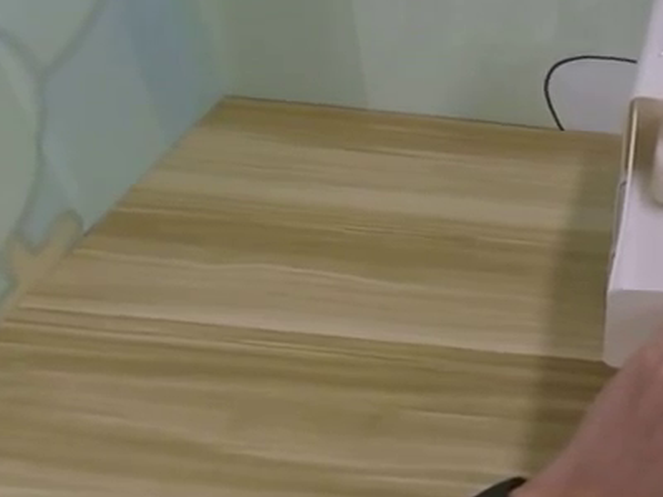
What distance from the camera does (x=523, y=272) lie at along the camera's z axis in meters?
0.65

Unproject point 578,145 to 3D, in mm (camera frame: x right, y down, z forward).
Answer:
(214, -100, 723)

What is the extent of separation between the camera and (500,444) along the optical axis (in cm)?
53.2

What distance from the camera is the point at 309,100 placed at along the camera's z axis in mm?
847

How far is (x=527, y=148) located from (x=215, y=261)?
0.895 ft

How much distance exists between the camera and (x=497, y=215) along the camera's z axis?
0.69m

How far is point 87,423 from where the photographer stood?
605 mm

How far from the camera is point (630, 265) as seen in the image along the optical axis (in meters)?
0.45

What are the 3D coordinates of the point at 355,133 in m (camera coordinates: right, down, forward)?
(0.019, -0.117, 0.785)

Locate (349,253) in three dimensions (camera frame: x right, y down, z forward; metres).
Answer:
(0.014, 0.005, 0.689)

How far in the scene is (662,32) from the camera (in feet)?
1.67

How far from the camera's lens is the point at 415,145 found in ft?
2.49

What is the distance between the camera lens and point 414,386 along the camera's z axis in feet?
1.89

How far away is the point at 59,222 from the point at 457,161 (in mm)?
298
